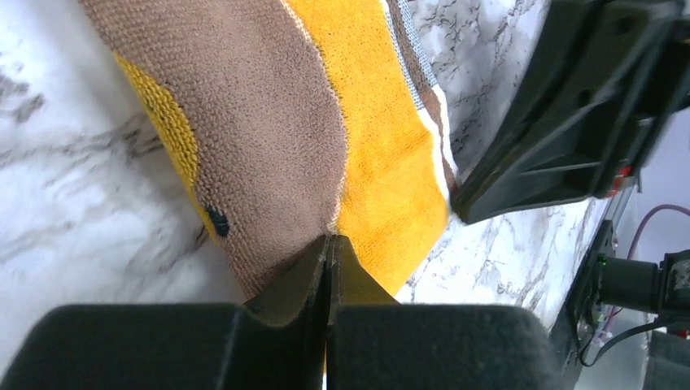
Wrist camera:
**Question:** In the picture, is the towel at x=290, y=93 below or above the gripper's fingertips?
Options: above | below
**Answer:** above

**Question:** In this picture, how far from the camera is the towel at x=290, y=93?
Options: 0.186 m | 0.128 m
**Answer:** 0.128 m

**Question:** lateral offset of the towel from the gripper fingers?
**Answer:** left 0.013 m

